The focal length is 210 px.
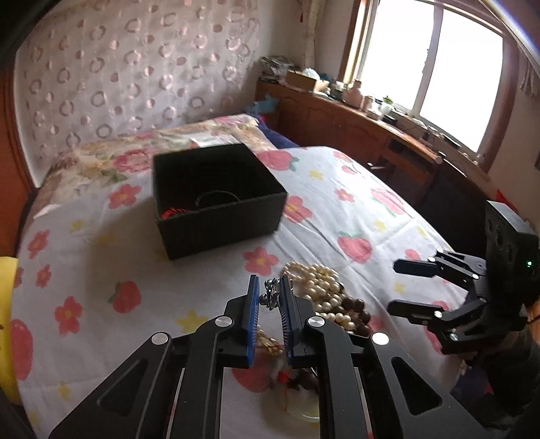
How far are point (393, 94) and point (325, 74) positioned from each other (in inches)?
27.96

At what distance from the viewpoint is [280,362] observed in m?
0.143

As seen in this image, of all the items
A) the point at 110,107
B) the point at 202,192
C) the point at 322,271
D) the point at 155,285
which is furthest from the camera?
the point at 110,107

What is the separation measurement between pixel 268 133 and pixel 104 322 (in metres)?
1.233

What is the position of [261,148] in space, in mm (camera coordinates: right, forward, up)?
(-44, 1010, 416)

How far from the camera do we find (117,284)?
6.32 inches

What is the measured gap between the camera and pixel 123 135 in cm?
142.3

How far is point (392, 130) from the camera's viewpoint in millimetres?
1078

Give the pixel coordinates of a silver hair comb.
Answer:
(270, 293)

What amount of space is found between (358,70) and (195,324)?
7.335ft

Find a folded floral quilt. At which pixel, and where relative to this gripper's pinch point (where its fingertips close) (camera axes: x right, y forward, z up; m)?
(135,152), offset (-0.697, 0.728, 0.436)

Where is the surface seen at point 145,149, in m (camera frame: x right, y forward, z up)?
(-0.652, 0.889, 0.420)

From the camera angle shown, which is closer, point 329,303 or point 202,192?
point 329,303

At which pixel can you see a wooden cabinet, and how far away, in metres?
(355, 124), 1.225 metres

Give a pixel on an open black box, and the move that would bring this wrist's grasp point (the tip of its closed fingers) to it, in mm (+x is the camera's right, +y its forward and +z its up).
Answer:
[216,222], offset (-48, 55, 41)

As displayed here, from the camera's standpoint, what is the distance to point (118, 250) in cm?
18.7

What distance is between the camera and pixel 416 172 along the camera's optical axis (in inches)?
38.85

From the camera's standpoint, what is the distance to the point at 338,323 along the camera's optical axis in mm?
153

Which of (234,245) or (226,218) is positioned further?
(234,245)

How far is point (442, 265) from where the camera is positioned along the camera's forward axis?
169 millimetres

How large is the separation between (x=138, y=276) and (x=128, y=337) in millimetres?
63
